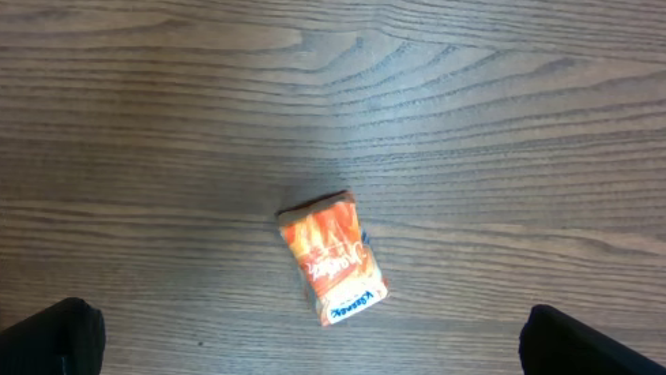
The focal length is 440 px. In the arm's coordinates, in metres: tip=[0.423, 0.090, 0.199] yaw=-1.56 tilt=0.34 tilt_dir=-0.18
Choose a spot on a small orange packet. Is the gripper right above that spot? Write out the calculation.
Small orange packet: pixel (320, 227)
Going straight down, the gripper lands at: (285, 180)
Offset right in the picture: about 0.022 m
Offset up in the picture: about -0.024 m
Picture right, in the arm's axes = (cos(yaw), sin(yaw)) = (cos(-1.56), sin(-1.56)) = (0.011, -1.000)
Picture up, in the arm's axes = (-sin(yaw), cos(yaw)) = (1.000, 0.011)
Move = offset right * picture right + offset up * picture up = 0.022 * (0.011, -1.000) + (-0.024) * (1.000, 0.011) = (-0.024, -0.022) m
Target = tip + move = (0.423, 0.090) + (-0.024, -0.022) = (0.399, 0.068) m
Distance to move = sqrt((-0.024)^2 + (-0.022)^2) = 0.033 m
Lined up (within 0.02 m)? 0.033 >= 0.02, so no
